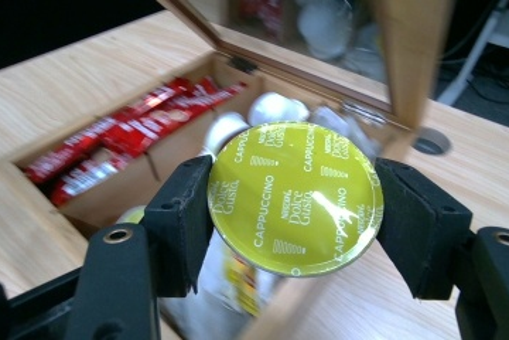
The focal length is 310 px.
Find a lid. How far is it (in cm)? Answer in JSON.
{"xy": [296, 196], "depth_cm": 8.2}
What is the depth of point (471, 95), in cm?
156.5
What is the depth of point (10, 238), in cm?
26.2
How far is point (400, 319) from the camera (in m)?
0.22
